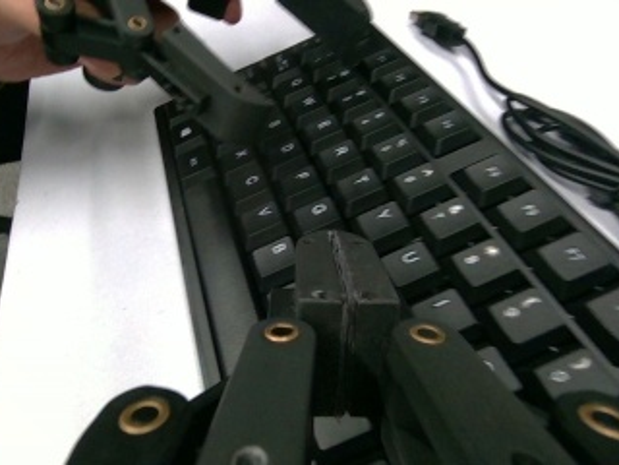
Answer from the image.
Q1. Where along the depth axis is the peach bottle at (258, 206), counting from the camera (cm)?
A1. no peach bottle in view

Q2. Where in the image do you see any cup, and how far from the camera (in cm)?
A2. no cup in this image

Q3. Give me the range from the camera to pixel (546, 177). [cm]
A3. 16.7

Q4. Where along the depth axis is the keys at (418, 183), counting from the camera (cm)?
A4. 15.1

